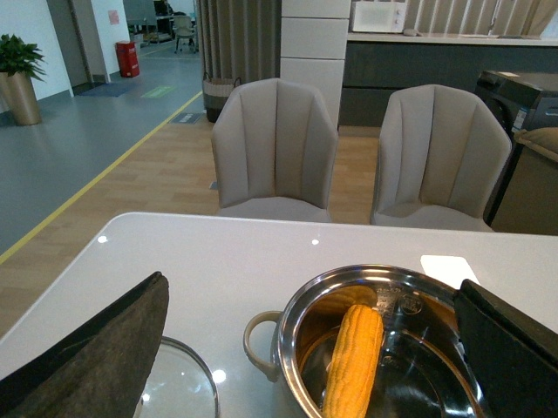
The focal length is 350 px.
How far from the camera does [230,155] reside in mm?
1364

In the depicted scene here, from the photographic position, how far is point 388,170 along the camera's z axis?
1334 millimetres

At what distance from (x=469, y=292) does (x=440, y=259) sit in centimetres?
66.0

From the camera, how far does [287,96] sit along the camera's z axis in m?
1.333

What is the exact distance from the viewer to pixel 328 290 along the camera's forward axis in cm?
41.6

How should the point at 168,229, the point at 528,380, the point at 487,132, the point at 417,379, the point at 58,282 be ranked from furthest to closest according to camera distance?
1. the point at 487,132
2. the point at 168,229
3. the point at 58,282
4. the point at 417,379
5. the point at 528,380

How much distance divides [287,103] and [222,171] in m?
0.364

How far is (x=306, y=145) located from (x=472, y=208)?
71.1cm

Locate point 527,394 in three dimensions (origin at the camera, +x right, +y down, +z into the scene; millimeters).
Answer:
(54, 39, 75)

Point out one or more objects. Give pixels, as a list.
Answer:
- glass lid [178,387]

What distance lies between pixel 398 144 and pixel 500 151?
36.6 cm

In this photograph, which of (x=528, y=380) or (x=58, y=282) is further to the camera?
(x=58, y=282)

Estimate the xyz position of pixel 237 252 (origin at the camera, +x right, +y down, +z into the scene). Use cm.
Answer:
(-8.1, 7.8, 70.3)

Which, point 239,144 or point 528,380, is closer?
point 528,380

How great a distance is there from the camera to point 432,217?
4.555ft

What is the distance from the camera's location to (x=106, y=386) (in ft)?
0.233

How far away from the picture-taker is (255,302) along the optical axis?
23.00 inches

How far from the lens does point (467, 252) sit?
0.710 meters
